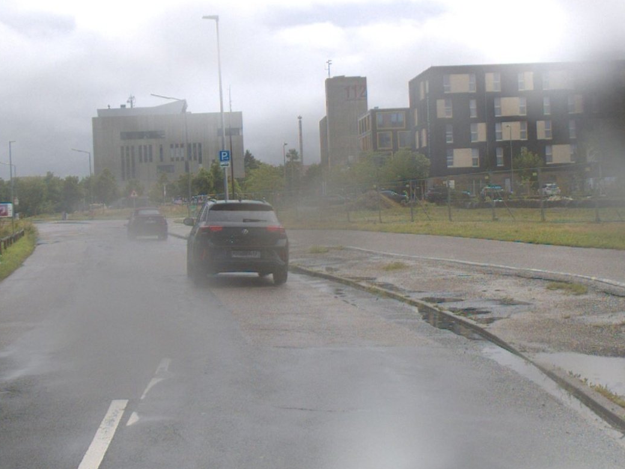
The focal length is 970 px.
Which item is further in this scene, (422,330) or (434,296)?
(434,296)

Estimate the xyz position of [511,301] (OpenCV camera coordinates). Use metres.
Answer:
(2.89, 0.92, 14.12)

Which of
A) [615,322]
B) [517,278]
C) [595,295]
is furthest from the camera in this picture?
[517,278]

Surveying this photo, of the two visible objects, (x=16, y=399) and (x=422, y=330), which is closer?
(x=16, y=399)

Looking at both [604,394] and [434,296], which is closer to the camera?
[604,394]

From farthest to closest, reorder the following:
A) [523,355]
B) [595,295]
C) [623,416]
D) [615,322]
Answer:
[595,295]
[615,322]
[523,355]
[623,416]

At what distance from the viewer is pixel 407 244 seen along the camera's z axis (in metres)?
27.5

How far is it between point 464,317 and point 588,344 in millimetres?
2960

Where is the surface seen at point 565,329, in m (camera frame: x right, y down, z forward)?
(2.82, 1.01, 10.90)

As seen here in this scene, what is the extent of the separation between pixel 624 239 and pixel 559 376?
14443mm

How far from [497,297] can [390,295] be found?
7.00 feet

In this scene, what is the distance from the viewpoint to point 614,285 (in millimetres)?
14390

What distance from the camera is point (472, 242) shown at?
25925 mm

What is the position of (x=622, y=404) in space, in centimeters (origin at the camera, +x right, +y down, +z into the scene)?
(226, 118, 716)

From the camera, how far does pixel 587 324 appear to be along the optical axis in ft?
36.4

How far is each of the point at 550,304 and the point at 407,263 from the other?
8.43 metres

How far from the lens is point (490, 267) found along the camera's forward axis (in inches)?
749

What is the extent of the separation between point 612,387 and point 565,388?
544mm

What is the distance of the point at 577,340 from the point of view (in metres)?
10.2

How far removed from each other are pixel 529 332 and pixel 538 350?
115 cm

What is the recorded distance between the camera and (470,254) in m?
22.4

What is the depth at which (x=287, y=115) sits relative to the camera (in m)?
39.2

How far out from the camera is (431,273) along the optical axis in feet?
62.9
